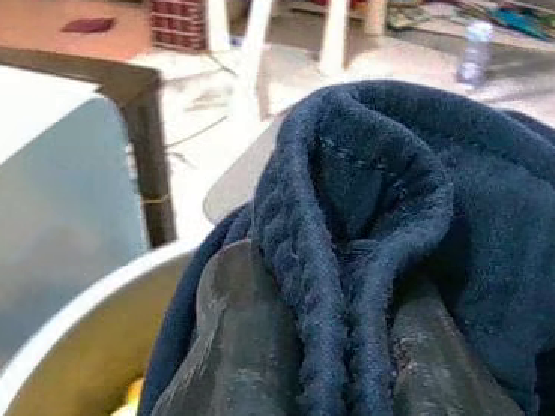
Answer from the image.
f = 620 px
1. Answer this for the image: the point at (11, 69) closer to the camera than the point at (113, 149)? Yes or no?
No.
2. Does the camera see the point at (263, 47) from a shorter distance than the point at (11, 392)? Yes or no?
No.
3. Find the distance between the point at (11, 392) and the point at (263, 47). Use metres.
0.607 meters.
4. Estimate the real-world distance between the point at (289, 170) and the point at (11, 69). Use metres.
0.900 meters.
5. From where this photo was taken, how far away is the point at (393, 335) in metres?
0.068 meters.
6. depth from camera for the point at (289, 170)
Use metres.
0.083 meters.
